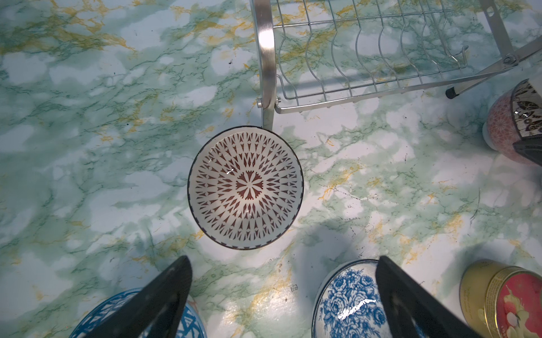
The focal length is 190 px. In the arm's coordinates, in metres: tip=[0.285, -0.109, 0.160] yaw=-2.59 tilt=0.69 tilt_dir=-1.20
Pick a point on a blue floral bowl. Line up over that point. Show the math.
Blue floral bowl: pixel (349, 315)
Going straight down, the gripper lands at: (265, 233)
Error right in the image ~ 0.105 m
Error up in the image ~ -0.096 m
Image right, in the arm's axes = (cos(yaw), sin(yaw)) = (cos(-2.59), sin(-2.59)) = (-0.852, -0.524)
Image up, in the arm's axes = (-sin(yaw), cos(yaw)) = (0.524, -0.852)
Move = error right * image right + error up * image up = 0.105 * (-0.852, -0.524) + (-0.096) * (0.524, -0.852) = (-0.140, 0.027) m
Target = tip + move = (0.285, -0.109) + (-0.140, 0.027) = (0.145, -0.082) m
Length of the move = sqrt((-0.140)**2 + 0.027**2) = 0.143 m
Lined up before the move (within 0.02 m)? 0.143 >= 0.02, so no
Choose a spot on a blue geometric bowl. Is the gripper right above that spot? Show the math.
Blue geometric bowl: pixel (190, 325)
Going straight down, the gripper lands at: (265, 233)
Error right in the image ~ -0.065 m
Error up in the image ~ -0.071 m
Image right, in the arm's axes = (cos(yaw), sin(yaw)) = (cos(-2.59), sin(-2.59)) = (-0.852, -0.524)
Image up, in the arm's axes = (-sin(yaw), cos(yaw)) = (0.524, -0.852)
Move = error right * image right + error up * image up = -0.065 * (-0.852, -0.524) + (-0.071) * (0.524, -0.852) = (0.018, 0.095) m
Target = tip + move = (0.285, -0.109) + (0.018, 0.095) = (0.303, -0.014) m
Length of the move = sqrt(0.018**2 + 0.095**2) = 0.097 m
Lined up (within 0.02 m)? 0.097 >= 0.02, so no
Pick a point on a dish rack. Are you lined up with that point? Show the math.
Dish rack: pixel (341, 51)
Going straight down, the gripper lands at: (265, 233)
Error right in the image ~ 0.120 m
Error up in the image ~ 0.247 m
Image right, in the arm's axes = (cos(yaw), sin(yaw)) = (cos(-2.59), sin(-2.59)) = (-0.852, -0.524)
Image up, in the arm's axes = (-sin(yaw), cos(yaw)) = (0.524, -0.852)
Move = error right * image right + error up * image up = 0.120 * (-0.852, -0.524) + 0.247 * (0.524, -0.852) = (0.027, -0.273) m
Target = tip + move = (0.285, -0.109) + (0.027, -0.273) = (0.312, -0.382) m
Length of the move = sqrt(0.027**2 + (-0.273)**2) = 0.274 m
Lined up (within 0.02 m)? 0.274 >= 0.02, so no
